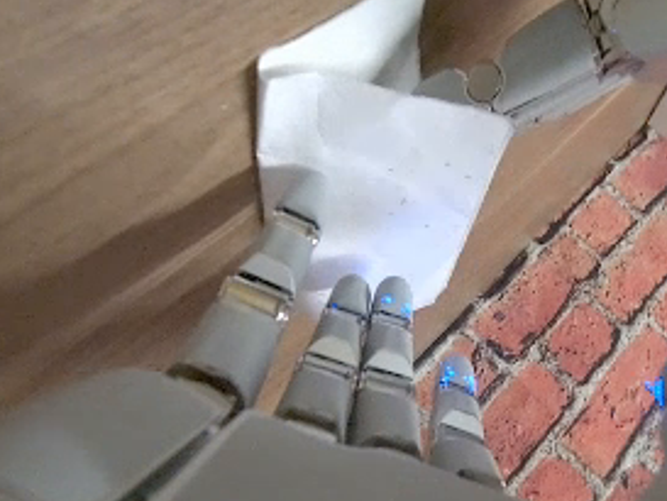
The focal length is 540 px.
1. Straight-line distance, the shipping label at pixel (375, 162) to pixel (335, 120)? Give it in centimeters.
1.7 cm.
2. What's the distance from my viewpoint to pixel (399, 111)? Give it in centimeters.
16.6 cm.
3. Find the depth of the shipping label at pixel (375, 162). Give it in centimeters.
17.4 cm.
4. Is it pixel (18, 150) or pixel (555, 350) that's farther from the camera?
Pixel (555, 350).
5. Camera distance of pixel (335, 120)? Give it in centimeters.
16.6 cm.
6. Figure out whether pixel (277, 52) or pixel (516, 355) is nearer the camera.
Pixel (277, 52).
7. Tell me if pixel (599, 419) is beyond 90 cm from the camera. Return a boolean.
False
